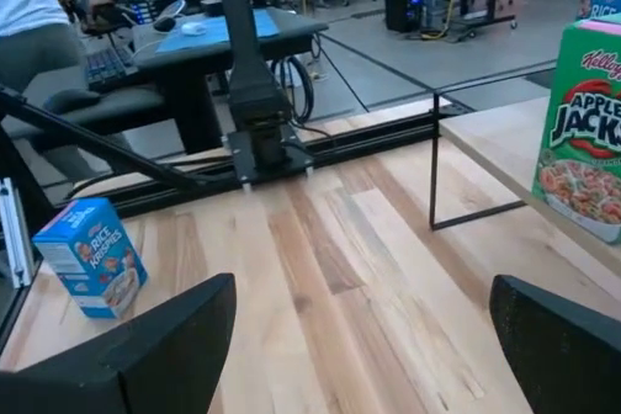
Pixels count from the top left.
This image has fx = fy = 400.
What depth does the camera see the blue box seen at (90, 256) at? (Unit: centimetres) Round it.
roughly 42 centimeters
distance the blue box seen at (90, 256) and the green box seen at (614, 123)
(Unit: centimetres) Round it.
roughly 47 centimeters
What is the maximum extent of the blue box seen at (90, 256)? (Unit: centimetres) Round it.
roughly 13 centimeters
